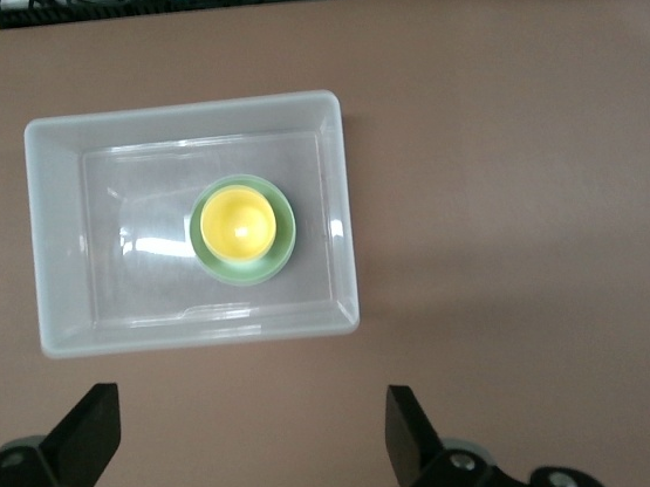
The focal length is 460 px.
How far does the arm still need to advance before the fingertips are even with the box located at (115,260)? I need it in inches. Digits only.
15.4
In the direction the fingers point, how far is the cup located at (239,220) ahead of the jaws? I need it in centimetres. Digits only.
35.8
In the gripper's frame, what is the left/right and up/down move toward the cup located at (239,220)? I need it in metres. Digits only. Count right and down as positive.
-0.038, -0.055
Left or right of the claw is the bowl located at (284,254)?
right
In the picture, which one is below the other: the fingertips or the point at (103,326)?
The fingertips
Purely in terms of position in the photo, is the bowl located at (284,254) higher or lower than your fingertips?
Higher
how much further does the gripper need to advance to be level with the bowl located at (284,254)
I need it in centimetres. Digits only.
35.8
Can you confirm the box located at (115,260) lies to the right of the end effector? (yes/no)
No
